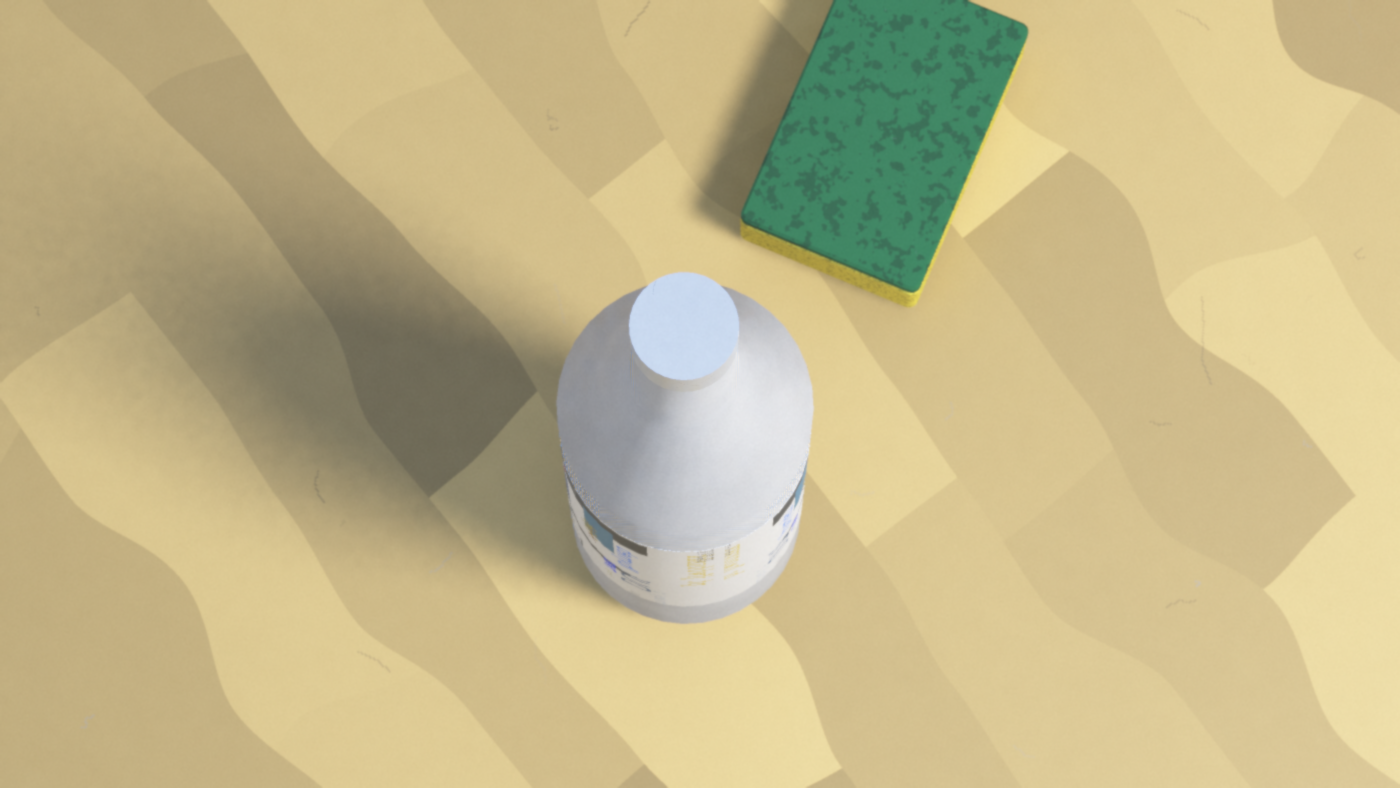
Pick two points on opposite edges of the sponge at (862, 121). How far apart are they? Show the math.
True span ≈ 6.5 cm
Edge pixels: (793, 92), (973, 169)
Span in the image = √((973 − 793)² + (169 − 92)²) = 196 px
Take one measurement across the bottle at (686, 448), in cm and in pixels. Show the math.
True span ≈ 7.3 cm
Edge pixels: (561, 448), (808, 448)
Span in the image = 808 − 561 = 247 px
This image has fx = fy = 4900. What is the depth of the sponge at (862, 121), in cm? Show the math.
Depth = focal length × true span ÷ span in the image = 4900 × 6.5 ÷ 196 = 162.5 cm
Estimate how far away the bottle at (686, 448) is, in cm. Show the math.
Depth = focal length × true span ÷ span in the image = 4900 × 7.3 ÷ 247 = 144.8 cm
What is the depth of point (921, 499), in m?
1.632
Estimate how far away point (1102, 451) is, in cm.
163.5
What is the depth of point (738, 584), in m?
1.566
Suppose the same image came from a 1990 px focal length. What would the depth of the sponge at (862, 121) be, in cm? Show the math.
Depth = focal length × true span ÷ span in the image = 1990 × 6.5 ÷ 196 = 66.0 cm
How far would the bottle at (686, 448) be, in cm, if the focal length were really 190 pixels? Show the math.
Depth = focal length × true span ÷ span in the image = 190 × 7.3 ÷ 247 = 5.6 cm
